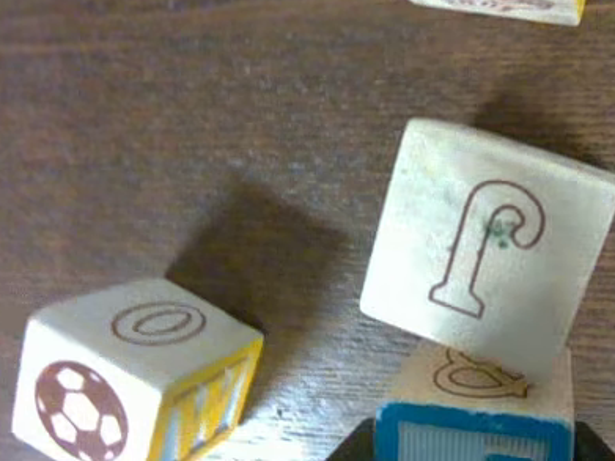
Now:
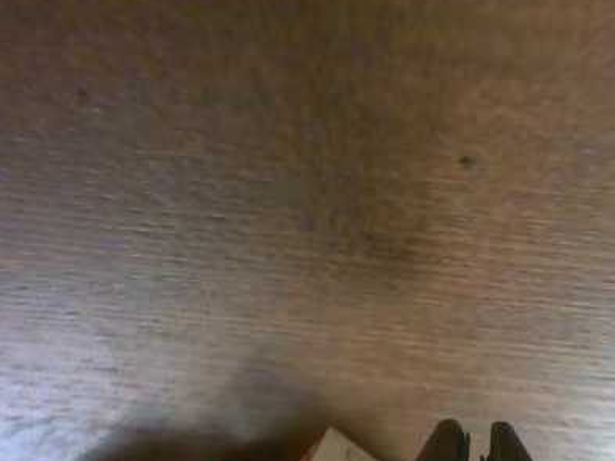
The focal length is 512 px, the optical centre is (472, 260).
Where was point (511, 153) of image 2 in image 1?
out of view
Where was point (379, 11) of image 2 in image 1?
out of view
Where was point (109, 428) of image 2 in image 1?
out of view
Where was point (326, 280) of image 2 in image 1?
out of view
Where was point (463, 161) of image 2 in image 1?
out of view
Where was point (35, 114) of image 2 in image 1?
out of view
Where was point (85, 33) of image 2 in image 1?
out of view
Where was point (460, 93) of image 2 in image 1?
out of view
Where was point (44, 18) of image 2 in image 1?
out of view
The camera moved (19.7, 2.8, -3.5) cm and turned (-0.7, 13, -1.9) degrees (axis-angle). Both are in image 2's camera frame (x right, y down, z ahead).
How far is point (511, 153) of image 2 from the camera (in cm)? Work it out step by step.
In image 1: out of view, so can't triangulate
Depth ≈ 13.0 cm
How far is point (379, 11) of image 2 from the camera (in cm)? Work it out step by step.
In image 1: out of view, so can't triangulate
Depth ≈ 12.3 cm
